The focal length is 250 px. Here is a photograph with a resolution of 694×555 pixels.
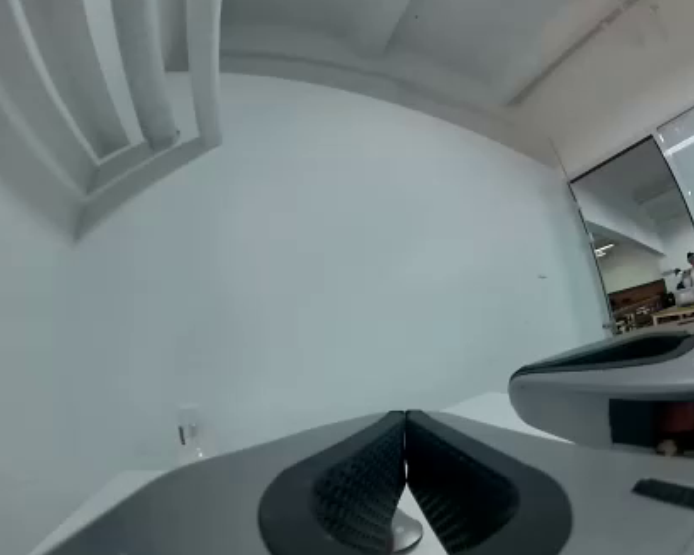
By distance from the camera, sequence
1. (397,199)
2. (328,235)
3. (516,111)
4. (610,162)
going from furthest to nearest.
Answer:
(516,111)
(610,162)
(397,199)
(328,235)

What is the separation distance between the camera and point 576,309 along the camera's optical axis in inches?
55.97

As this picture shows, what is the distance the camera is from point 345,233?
108.4 centimetres

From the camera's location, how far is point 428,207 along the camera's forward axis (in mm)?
1257

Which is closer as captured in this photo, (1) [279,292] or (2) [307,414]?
(2) [307,414]

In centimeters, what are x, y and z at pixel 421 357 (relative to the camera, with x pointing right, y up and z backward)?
(30.6, -33.8, -101.0)

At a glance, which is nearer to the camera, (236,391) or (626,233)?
(236,391)

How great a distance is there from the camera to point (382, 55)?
1.849 metres

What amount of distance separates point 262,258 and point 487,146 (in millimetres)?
1755

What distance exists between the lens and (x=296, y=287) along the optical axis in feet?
3.162

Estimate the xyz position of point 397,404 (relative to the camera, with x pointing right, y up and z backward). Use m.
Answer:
(0.184, -0.502, -0.922)

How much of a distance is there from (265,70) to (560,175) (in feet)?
8.939

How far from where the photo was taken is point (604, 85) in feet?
4.412

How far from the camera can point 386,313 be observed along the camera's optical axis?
3.376 feet

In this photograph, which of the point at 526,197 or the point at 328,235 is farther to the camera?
the point at 526,197

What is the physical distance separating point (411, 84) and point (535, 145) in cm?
155.2

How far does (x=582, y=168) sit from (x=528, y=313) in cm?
212.7

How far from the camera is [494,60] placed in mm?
1890

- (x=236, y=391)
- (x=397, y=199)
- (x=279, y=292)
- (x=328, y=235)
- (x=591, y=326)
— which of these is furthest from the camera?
(x=591, y=326)

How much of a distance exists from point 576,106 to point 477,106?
3.609 feet

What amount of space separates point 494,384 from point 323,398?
2.752ft

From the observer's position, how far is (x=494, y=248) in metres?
1.323

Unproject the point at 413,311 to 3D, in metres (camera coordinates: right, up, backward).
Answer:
(0.280, -0.146, -1.063)
